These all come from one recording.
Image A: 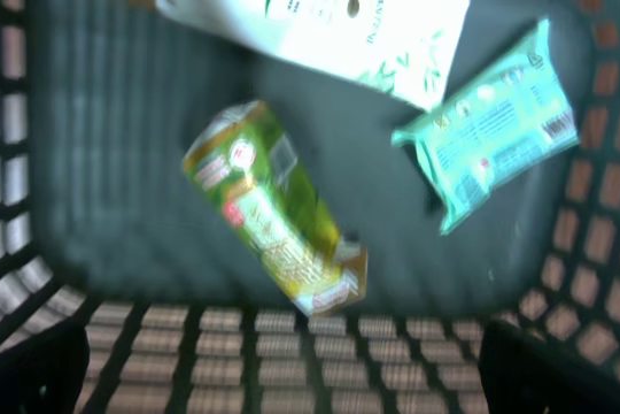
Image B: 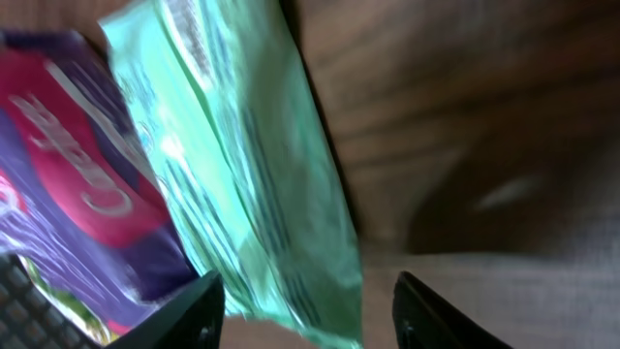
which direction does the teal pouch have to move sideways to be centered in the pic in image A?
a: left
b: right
a

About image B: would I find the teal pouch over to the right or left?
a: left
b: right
a

